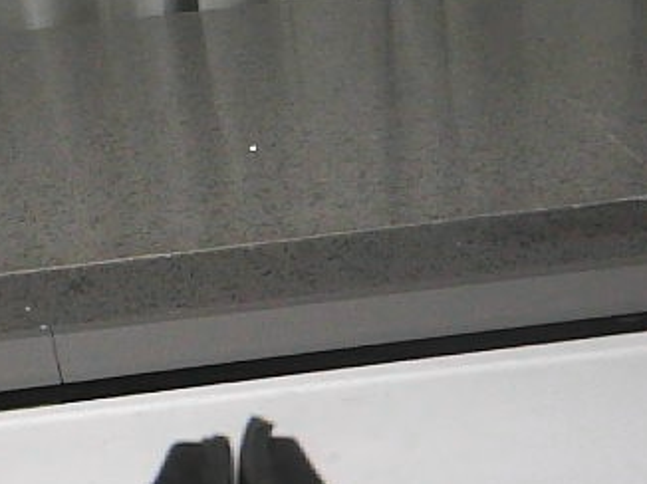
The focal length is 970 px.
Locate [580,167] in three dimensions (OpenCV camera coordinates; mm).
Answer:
(159, -46, 629)

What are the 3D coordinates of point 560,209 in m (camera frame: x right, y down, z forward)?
(0.136, -0.018, 0.579)

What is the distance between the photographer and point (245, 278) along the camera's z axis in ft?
1.871

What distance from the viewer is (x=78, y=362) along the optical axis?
1.909ft

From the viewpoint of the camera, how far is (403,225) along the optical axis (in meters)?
0.572

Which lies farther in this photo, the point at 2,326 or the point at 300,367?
the point at 300,367

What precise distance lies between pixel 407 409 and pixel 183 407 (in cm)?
13.4

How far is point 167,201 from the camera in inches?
24.64

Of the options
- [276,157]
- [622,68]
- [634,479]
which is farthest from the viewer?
[622,68]

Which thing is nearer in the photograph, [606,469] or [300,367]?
[606,469]

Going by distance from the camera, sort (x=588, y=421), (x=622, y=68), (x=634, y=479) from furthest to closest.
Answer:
(x=622, y=68) → (x=588, y=421) → (x=634, y=479)

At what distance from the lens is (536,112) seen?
73.1 centimetres

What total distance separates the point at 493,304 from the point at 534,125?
15.9 centimetres

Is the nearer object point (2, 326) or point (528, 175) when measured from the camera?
point (2, 326)

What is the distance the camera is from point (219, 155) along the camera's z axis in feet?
2.287

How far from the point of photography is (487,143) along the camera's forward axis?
68.0 centimetres

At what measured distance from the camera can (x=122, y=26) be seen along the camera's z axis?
1094 mm

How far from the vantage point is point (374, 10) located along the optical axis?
1.064 metres

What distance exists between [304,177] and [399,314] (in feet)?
0.377

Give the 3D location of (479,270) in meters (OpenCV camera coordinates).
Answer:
(0.092, 0.017, 0.591)

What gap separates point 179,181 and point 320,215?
0.118 meters

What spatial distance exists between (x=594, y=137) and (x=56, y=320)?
1.221 ft

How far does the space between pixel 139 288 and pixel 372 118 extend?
0.852ft
